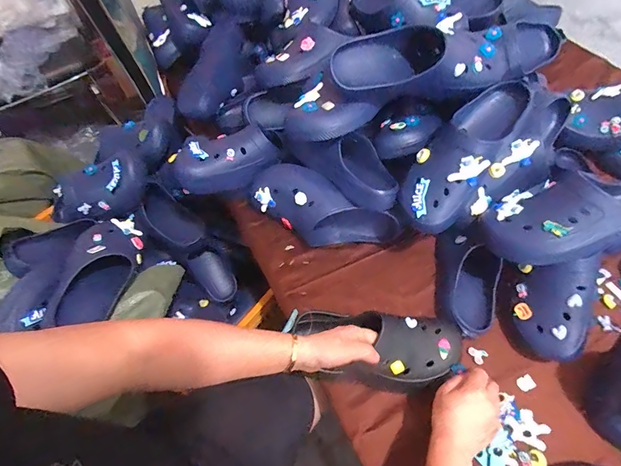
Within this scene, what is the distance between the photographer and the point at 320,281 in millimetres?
671

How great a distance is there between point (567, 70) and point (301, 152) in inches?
35.59

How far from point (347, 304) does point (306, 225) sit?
0.17 metres

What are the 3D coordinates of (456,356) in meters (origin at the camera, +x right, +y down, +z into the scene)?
(0.221, 0.188, 0.539)

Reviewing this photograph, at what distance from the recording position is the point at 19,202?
4.080ft

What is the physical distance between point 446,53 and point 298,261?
16.58 inches

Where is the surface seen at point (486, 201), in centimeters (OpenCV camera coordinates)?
(29.9, -5.3, 60.4)

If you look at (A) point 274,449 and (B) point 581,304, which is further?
(A) point 274,449

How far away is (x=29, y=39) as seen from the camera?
131.5 cm

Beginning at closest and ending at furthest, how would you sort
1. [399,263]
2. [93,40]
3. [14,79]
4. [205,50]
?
[399,263]
[205,50]
[14,79]
[93,40]

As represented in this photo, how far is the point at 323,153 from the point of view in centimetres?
61.8

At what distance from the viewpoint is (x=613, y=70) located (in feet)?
3.39

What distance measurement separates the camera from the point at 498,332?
61.5cm

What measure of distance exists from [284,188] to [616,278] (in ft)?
2.12

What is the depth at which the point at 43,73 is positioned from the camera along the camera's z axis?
1301 millimetres

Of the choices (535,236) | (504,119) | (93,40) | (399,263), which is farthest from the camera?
(93,40)

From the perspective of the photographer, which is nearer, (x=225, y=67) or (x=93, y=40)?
(x=225, y=67)

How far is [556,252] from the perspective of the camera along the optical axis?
1.706 ft

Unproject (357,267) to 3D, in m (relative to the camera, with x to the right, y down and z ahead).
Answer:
(0.090, 0.066, 0.687)

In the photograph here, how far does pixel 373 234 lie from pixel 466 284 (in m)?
0.19

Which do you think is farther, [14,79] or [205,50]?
[14,79]

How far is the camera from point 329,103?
1.937 feet

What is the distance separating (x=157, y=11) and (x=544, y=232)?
1.07m
